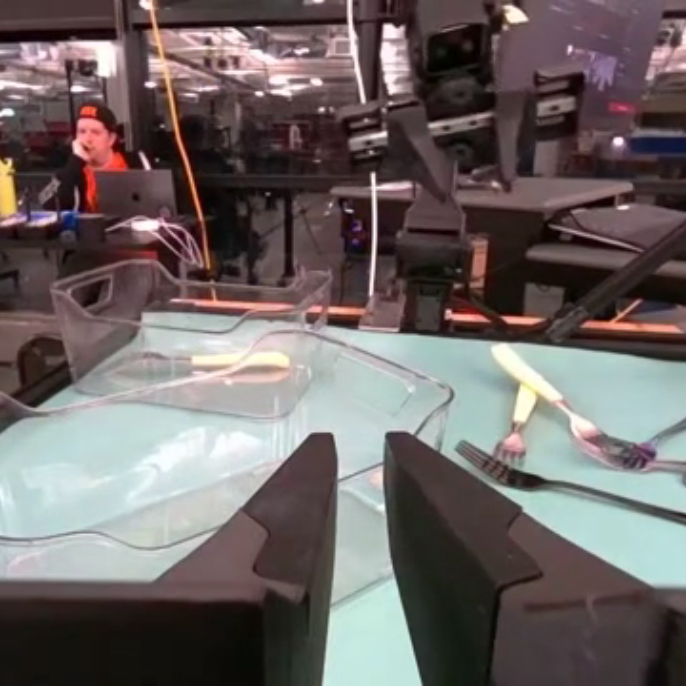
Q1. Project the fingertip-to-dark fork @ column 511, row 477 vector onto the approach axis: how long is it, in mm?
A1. 304 millimetres

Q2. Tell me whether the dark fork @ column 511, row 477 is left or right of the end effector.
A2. Right

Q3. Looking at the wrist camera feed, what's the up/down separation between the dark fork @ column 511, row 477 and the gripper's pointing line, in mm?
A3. 191 millimetres down

